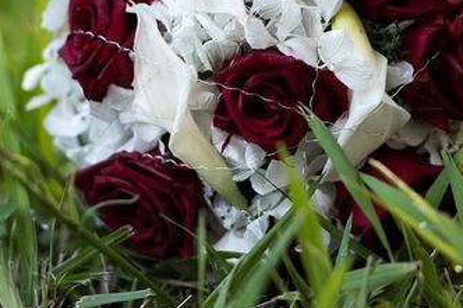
The camera sees point 138,211 at a depth of 72.5 centimeters.
In camera coordinates, the bridal bouquet at 271,36 has a depth of 68.9 centimeters.
Measured from the camera, the dark red rose bloom at 275,98 is 68.3 centimeters away.
The distance from the camera to the white flower at 173,103 comes out to 69.3 centimeters.
The depth of point 91,22 is 72.5 centimeters.
Point 445,57 has a depth from the camera of 69.8 centimeters.
The picture puts point 427,301 at a depth of 69.0 centimeters.
